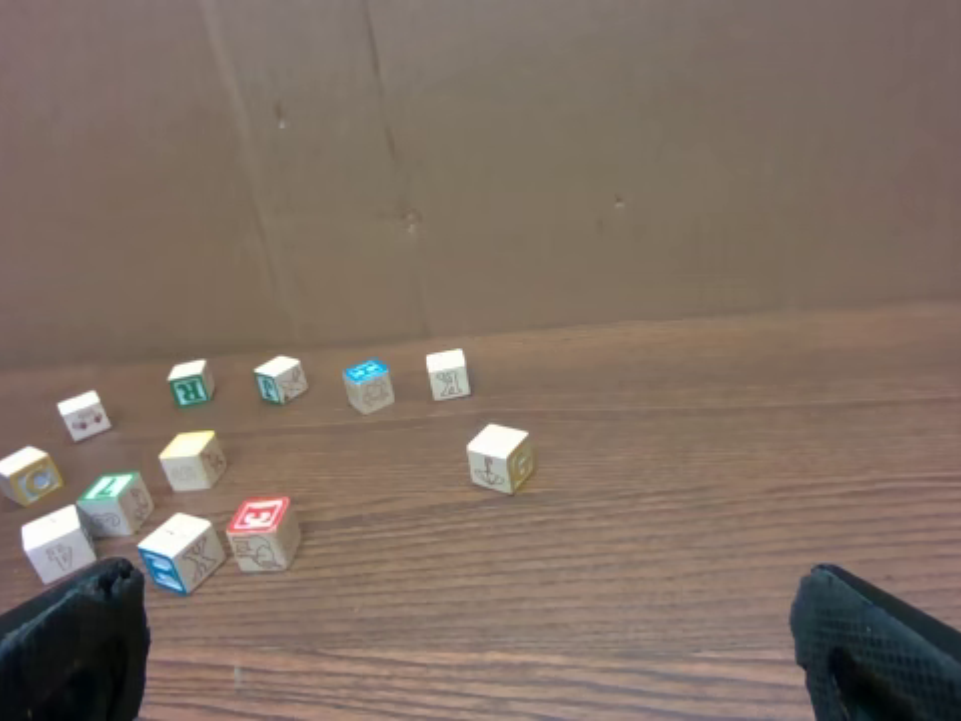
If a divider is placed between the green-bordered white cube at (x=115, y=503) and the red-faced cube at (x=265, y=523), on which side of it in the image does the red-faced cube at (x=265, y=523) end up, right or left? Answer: right
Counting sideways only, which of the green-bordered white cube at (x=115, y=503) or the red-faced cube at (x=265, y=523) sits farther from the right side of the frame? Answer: the green-bordered white cube
